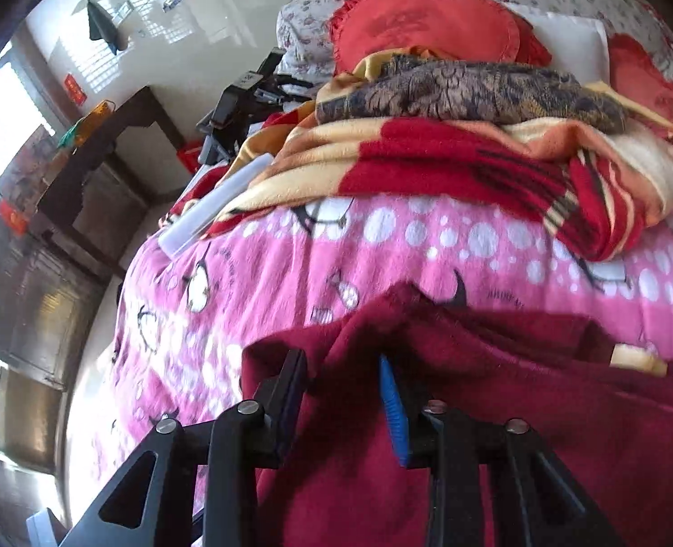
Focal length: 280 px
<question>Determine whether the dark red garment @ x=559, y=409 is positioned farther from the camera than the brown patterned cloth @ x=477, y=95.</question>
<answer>No</answer>
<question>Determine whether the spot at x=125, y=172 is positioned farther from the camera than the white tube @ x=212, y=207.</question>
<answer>Yes</answer>
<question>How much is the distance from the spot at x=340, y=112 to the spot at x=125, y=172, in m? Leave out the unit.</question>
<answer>2.202</answer>
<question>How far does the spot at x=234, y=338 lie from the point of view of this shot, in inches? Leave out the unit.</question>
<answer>6.7</answer>
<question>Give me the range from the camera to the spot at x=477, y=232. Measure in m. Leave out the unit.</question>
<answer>0.139</answer>
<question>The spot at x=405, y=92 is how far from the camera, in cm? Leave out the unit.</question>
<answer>19.2</answer>
